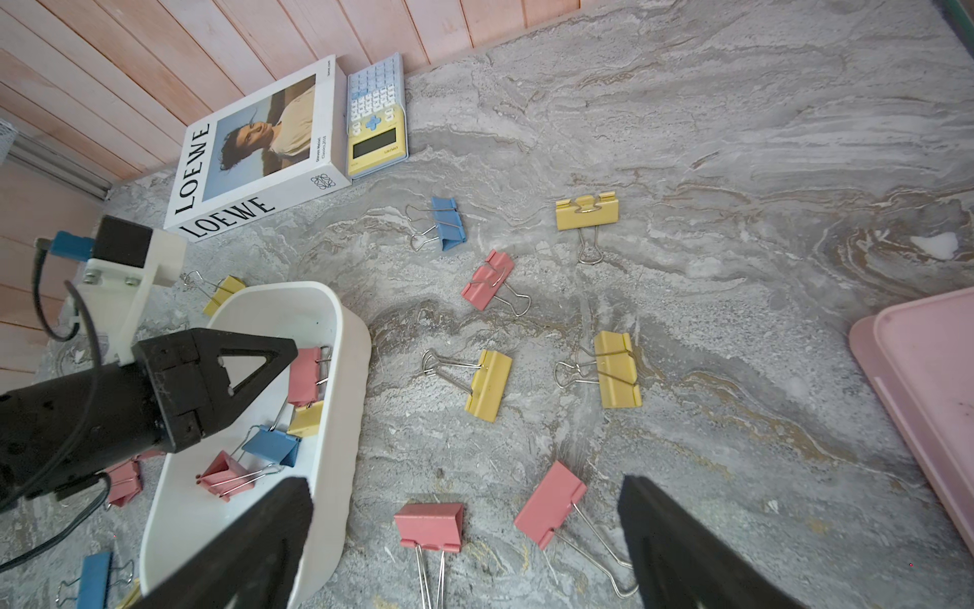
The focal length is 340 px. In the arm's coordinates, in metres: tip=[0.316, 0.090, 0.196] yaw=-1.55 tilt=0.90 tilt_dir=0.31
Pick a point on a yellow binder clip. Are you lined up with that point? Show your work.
Yellow binder clip: at (485, 392)
Where the gripper would land if it went straight down: (548, 468)
Error right in the image ≈ -0.044 m
Error up in the image ≈ 0.051 m
Image right, in the arm's axes = (cos(yaw), sin(yaw)) = (cos(-1.55), sin(-1.55)) = (0.021, -1.000)
Image up, in the arm's axes = (-sin(yaw), cos(yaw)) = (1.000, 0.021)
Move = error right × image right + error up × image up = -0.044 × (0.021, -1.000) + 0.051 × (1.000, 0.021) = (0.050, 0.045) m
New position = tip + move = (0.316, 0.090) + (0.050, 0.045) = (0.366, 0.135) m
Distance to move = √(0.050² + 0.045²) = 0.067 m
Lined up (within 0.02 m)? 0.067 ≥ 0.02, so no
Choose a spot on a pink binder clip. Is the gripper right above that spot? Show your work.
Pink binder clip: at (492, 273)
Where the gripper would land if it went straight down: (548, 468)
Error right in the image ≈ -0.035 m
Error up in the image ≈ 0.144 m
Image right, in the arm's axes = (cos(yaw), sin(yaw)) = (cos(-1.55), sin(-1.55)) = (0.021, -1.000)
Image up, in the arm's axes = (-sin(yaw), cos(yaw)) = (1.000, 0.021)
Move = error right × image right + error up × image up = -0.035 × (0.021, -1.000) + 0.144 × (1.000, 0.021) = (0.143, 0.038) m
New position = tip + move = (0.316, 0.090) + (0.143, 0.038) = (0.459, 0.128) m
Distance to move = √(0.143² + 0.038²) = 0.148 m
Lined up (within 0.02 m)? 0.148 ≥ 0.02, so no
